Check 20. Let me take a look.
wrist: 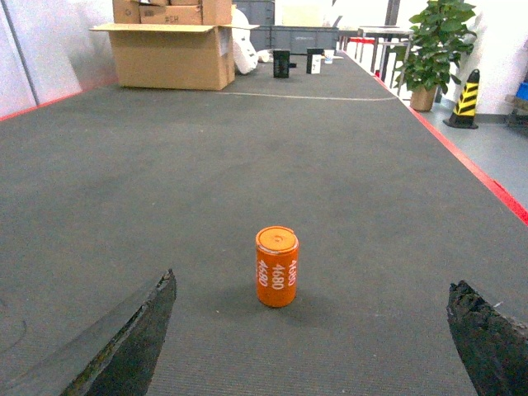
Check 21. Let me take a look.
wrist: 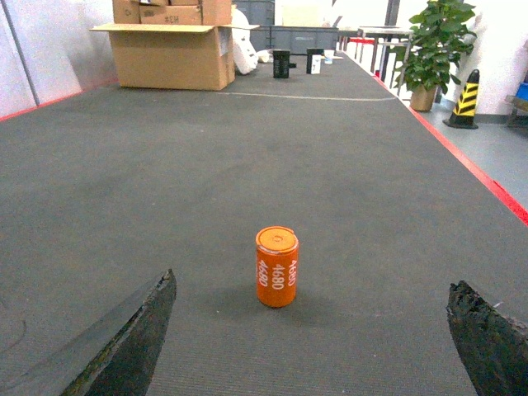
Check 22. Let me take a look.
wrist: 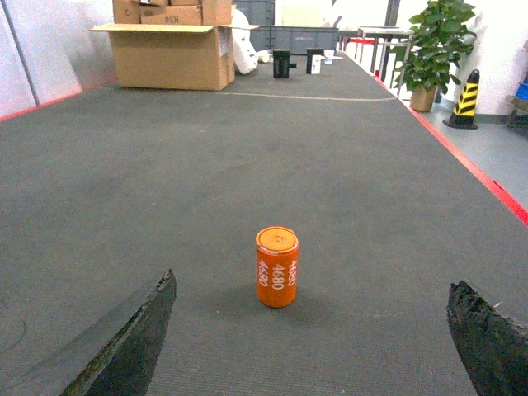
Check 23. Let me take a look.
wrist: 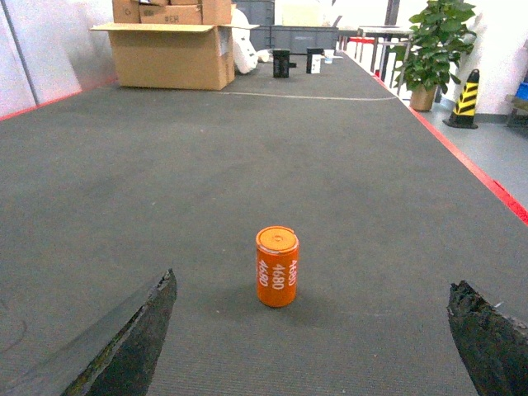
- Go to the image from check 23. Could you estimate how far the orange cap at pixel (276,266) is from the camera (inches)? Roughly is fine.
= 13
